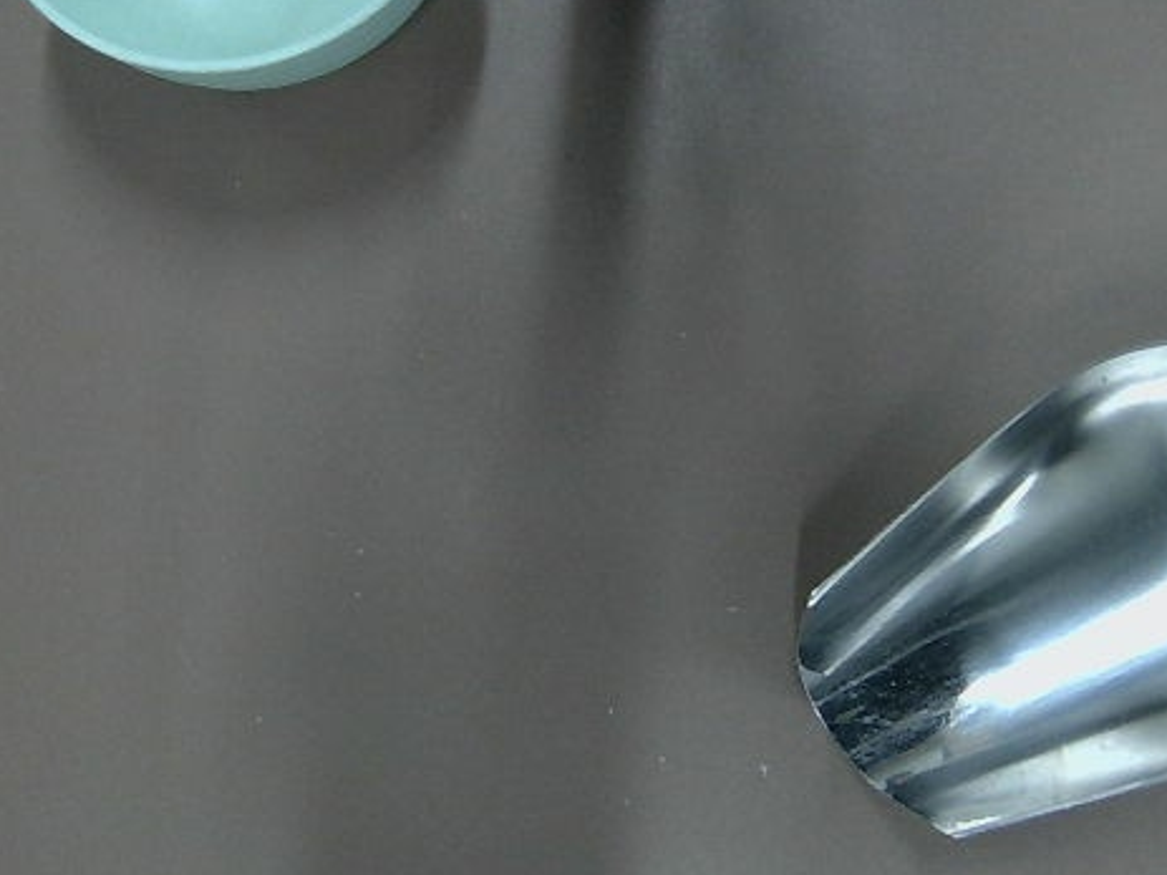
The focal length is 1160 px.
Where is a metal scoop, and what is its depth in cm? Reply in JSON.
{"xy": [1107, 611], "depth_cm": 29.4}
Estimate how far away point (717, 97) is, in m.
0.340
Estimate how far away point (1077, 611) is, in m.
0.295
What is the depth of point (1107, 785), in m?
0.292
